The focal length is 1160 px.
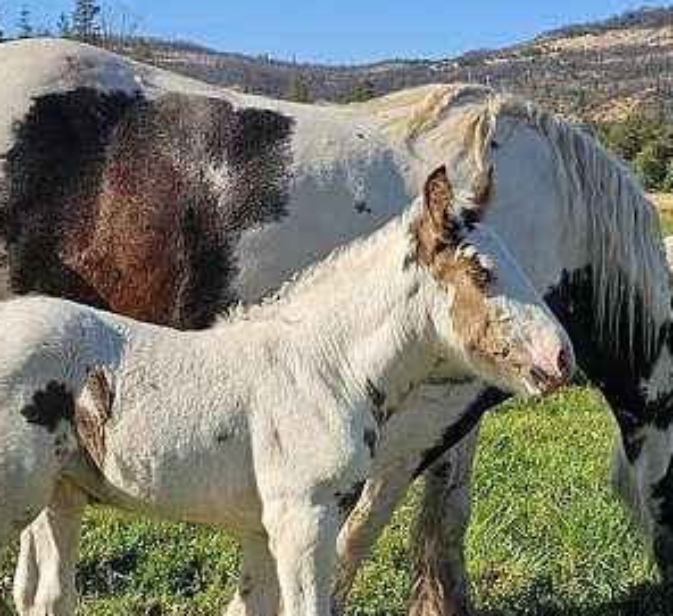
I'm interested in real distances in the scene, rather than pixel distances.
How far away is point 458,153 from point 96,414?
2.12 m

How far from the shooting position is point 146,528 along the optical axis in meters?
6.76

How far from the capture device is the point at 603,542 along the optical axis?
6625 millimetres

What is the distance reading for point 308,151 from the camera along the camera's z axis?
4851mm

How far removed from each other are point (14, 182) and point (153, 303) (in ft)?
2.48

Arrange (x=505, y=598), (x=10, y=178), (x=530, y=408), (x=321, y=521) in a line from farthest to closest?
1. (x=530, y=408)
2. (x=505, y=598)
3. (x=10, y=178)
4. (x=321, y=521)

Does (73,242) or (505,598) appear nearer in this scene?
(73,242)

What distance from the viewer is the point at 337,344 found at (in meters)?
3.85

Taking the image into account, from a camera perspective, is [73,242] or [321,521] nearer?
[321,521]

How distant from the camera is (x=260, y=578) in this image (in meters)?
4.08

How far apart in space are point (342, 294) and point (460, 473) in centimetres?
204

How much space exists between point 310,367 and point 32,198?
1.61 meters

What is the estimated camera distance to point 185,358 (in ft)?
12.4

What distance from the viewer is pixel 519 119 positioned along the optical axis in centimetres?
524

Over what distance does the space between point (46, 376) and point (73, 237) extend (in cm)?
120

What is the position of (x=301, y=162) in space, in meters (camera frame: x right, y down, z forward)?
(-0.15, -0.59, 4.82)

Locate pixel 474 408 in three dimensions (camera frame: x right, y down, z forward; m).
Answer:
(0.58, 0.42, 4.92)

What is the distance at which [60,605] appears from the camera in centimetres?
404

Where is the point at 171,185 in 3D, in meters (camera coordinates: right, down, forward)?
(-0.67, -0.50, 4.74)

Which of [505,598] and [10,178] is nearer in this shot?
[10,178]

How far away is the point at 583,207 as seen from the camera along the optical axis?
17.3 ft

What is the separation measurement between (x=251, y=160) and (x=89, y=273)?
0.81 metres

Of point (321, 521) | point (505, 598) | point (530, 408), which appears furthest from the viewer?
point (530, 408)
